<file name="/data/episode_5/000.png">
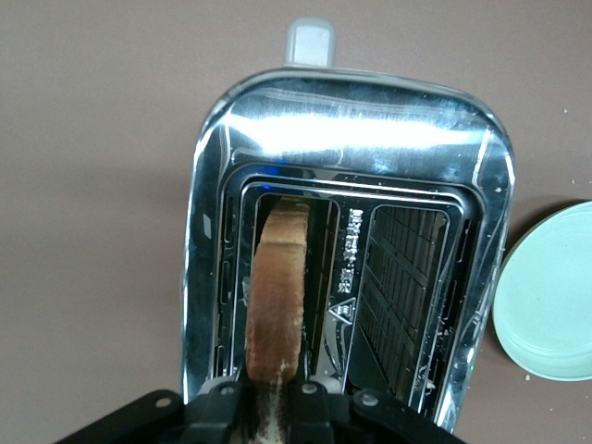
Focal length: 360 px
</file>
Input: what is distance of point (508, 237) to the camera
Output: About 36.6 centimeters.
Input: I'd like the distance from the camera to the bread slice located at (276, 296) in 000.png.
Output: About 12.1 centimeters.
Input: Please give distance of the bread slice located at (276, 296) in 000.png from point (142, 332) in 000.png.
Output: About 30.0 centimeters.
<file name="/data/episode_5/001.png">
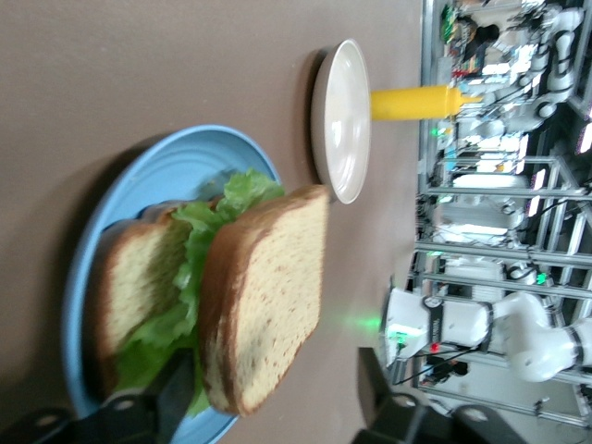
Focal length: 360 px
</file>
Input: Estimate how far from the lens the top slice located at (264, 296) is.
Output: About 18.5 centimeters.
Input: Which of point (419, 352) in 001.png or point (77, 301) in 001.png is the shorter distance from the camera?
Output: Point (77, 301) in 001.png.
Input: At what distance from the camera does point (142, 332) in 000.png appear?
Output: About 36.5 centimeters.
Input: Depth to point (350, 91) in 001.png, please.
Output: About 49.3 centimeters.
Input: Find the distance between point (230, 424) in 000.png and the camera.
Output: About 9.9 centimeters.
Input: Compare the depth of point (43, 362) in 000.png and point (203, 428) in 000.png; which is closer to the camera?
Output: Point (203, 428) in 000.png.
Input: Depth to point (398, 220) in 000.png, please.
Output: About 18.6 centimeters.
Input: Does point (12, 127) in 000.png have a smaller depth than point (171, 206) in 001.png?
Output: No.
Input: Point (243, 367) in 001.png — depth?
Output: About 16.8 centimeters.
